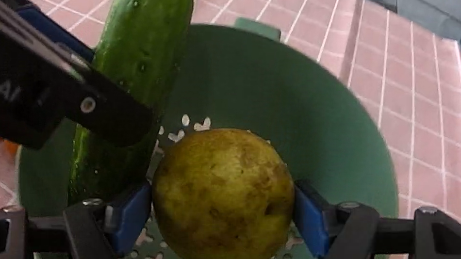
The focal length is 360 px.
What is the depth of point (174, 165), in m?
0.132
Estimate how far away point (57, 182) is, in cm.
16.4
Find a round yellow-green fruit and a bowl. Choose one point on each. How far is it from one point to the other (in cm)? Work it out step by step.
Round yellow-green fruit: pixel (222, 197), depth: about 11.8 cm
Bowl: pixel (276, 83), depth: about 24.9 cm
Gap across the image: about 5.7 cm
Depth gap = 24.9 - 11.8 = 13.1 cm
Total distance = sqrt(gap across the image^2 + depth gap^2) = sqrt(5.7^2 + 13.1^2) = 14.3 cm
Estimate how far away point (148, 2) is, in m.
0.134
